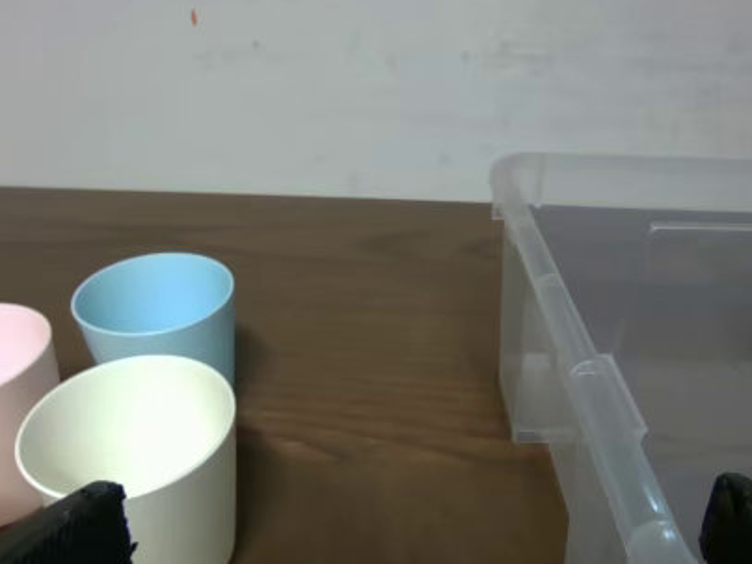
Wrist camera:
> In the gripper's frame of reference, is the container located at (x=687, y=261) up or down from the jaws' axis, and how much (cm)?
Down: 6.2 cm.
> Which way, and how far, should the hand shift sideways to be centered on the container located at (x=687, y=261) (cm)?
Right: 16.4 cm.
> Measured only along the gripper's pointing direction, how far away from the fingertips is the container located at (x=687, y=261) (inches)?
9.9 in.
